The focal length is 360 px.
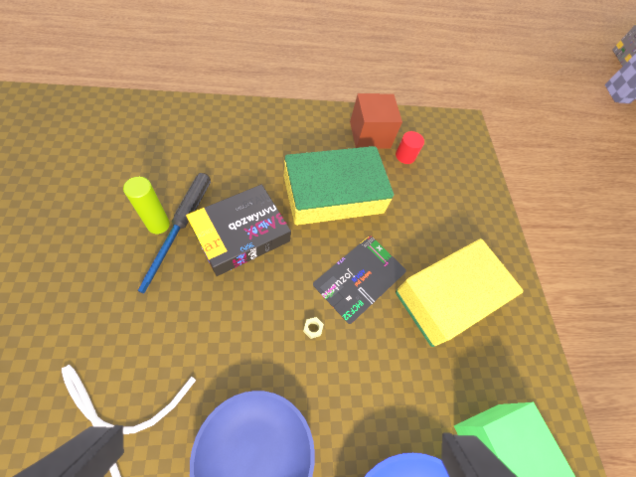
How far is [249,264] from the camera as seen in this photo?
1.166 ft

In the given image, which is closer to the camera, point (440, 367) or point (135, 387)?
point (135, 387)

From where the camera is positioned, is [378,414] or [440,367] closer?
[378,414]

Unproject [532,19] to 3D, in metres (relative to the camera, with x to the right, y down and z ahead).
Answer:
(1.120, -1.146, 1.875)

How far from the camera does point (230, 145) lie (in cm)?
41.9

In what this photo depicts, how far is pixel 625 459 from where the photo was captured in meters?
0.95

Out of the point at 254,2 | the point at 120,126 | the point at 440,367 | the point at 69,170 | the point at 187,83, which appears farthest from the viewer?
the point at 254,2

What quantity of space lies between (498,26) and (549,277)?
136.2 cm

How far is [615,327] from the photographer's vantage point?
1127mm

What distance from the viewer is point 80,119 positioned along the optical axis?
0.41 metres

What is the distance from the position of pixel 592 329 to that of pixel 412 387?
1.11 m

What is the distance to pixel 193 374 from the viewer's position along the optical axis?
30.5cm

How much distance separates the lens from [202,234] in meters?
0.34

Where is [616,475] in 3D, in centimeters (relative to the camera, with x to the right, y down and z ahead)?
(77.8, 61.8, 93.4)

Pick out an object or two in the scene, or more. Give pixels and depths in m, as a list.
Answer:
- cylinder (146, 204): 0.312 m
- nut (317, 323): 0.331 m
- card (359, 279): 0.361 m
- bowl (253, 439): 0.285 m
- sponge (457, 292): 0.327 m
- screwdriver (178, 223): 0.352 m

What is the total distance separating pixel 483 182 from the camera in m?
0.44

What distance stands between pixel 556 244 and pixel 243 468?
132.0 cm

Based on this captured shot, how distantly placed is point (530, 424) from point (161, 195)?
1.285 feet
